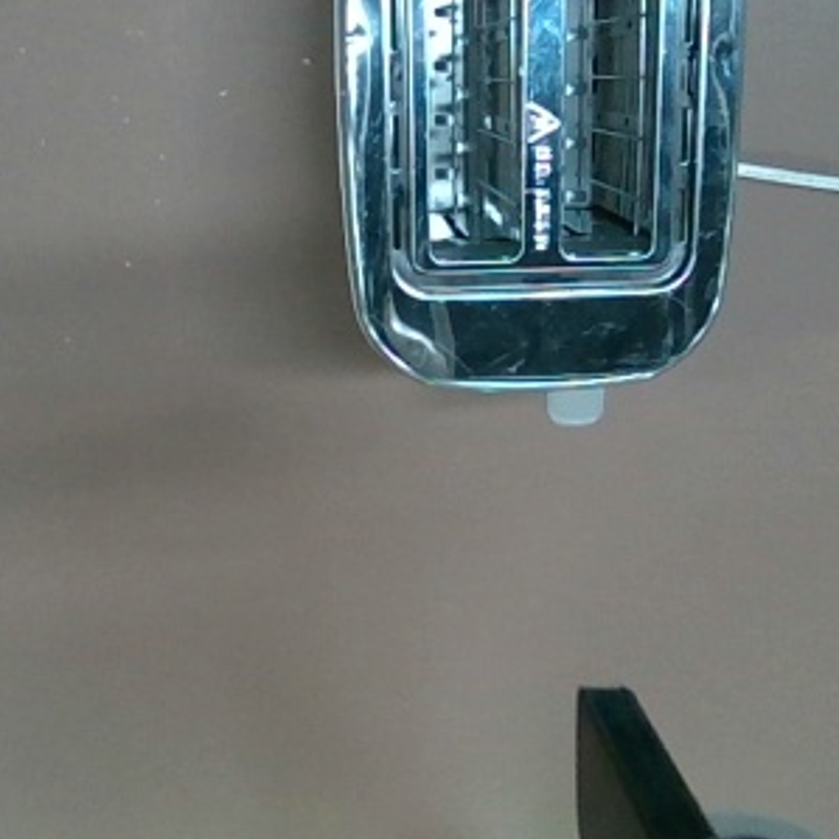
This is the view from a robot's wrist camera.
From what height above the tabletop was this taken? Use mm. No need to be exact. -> 605 mm
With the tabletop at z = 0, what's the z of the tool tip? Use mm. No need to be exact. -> 457 mm
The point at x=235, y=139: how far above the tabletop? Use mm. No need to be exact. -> 0 mm
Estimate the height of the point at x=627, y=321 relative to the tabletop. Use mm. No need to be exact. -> 180 mm
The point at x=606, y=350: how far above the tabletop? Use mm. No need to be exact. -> 180 mm
